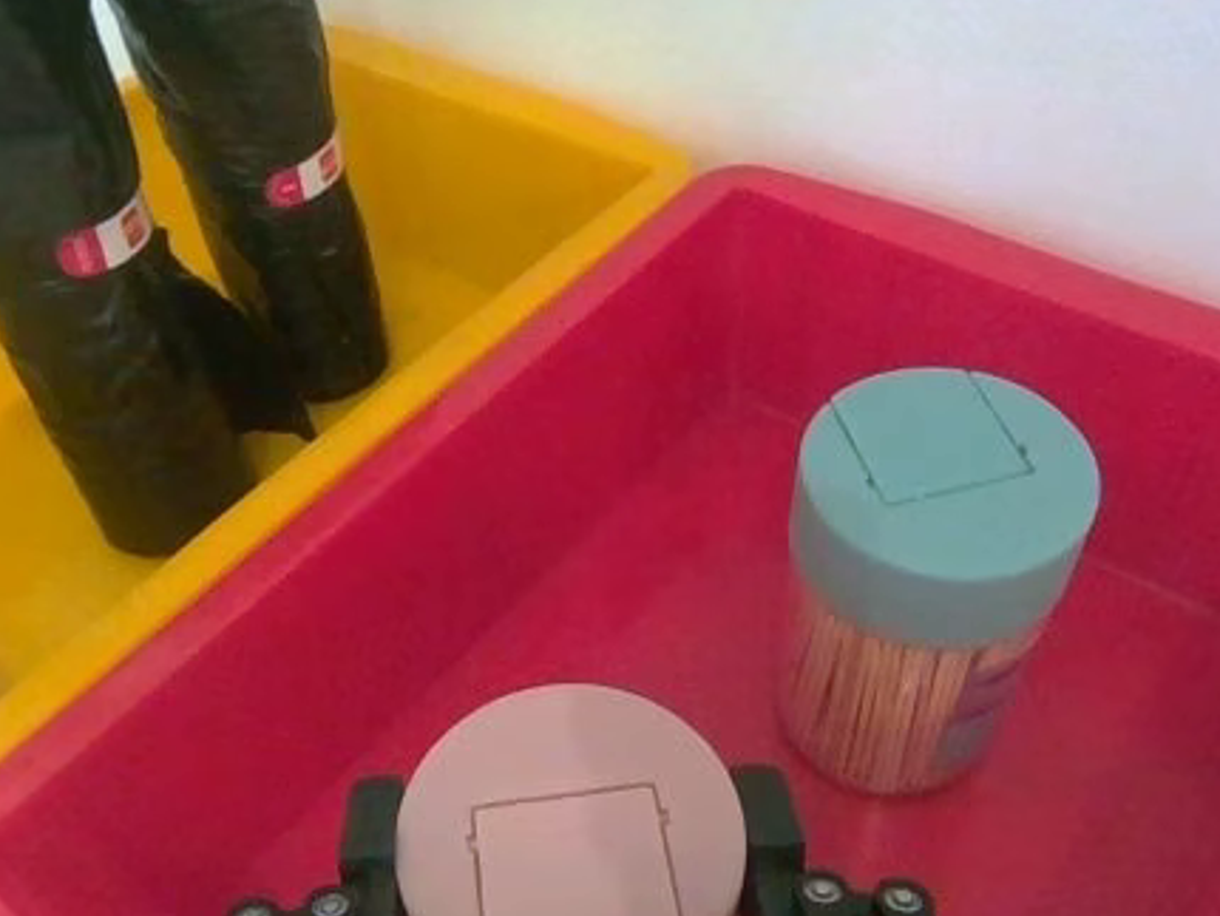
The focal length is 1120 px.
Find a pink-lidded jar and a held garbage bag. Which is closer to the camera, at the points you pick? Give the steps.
Pink-lidded jar: at (563, 829), depth: about 15.1 cm
Held garbage bag: at (75, 319), depth: about 23.7 cm
Compare the depths: 15.1 < 23.7
Closer: pink-lidded jar
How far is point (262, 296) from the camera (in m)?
0.302
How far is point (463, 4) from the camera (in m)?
0.315
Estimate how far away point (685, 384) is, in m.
0.290
